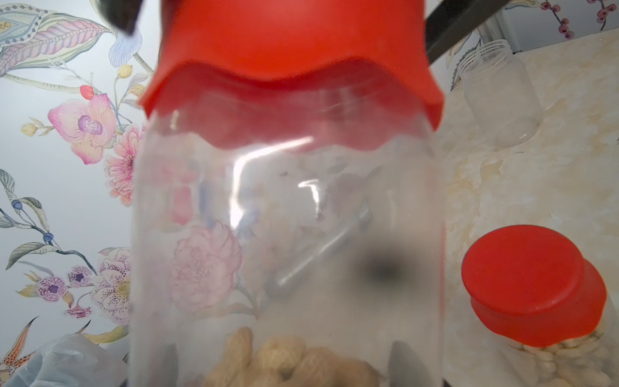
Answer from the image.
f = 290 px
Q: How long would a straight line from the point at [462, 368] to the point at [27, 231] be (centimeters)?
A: 58.0
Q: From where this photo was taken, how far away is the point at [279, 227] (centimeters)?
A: 10.8
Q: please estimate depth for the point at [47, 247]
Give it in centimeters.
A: 40.1
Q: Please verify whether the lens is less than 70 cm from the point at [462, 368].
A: yes
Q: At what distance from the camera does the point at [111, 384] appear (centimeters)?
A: 25.2
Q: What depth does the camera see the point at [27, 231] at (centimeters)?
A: 38.9
